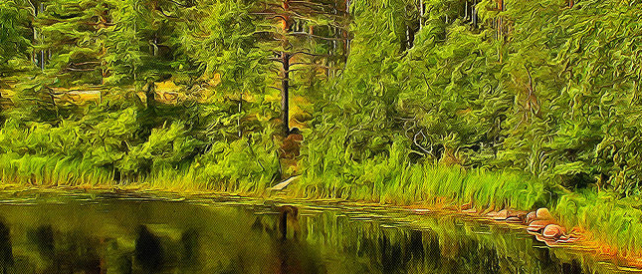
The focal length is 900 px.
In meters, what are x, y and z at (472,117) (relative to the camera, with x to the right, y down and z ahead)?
(4.03, -0.54, 24.20)

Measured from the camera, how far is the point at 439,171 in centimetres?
2440

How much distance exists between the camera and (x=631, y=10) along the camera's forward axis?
1691 cm

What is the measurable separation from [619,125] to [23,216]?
1401cm

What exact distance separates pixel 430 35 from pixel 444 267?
11.6m

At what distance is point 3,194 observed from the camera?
26006 mm

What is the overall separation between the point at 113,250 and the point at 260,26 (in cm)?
1483

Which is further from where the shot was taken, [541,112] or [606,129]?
[541,112]

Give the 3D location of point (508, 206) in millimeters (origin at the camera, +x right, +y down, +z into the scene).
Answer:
(4502, 1678, 21968)

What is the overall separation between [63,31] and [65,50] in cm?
126

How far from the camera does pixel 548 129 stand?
67.3ft

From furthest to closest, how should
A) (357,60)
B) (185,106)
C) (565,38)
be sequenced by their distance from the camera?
(185,106) > (357,60) > (565,38)

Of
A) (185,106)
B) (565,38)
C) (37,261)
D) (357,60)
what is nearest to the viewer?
(37,261)

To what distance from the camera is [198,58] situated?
105 ft

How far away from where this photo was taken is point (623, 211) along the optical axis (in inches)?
666

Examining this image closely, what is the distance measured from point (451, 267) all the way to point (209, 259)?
4.49 m

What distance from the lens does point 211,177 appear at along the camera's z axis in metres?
29.5

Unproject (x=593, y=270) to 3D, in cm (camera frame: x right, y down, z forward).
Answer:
(463, 227, 1561)

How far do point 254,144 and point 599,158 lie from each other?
45.5 feet

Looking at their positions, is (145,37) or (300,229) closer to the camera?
(300,229)

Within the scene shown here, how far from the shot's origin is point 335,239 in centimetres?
1937

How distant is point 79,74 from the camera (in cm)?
3451
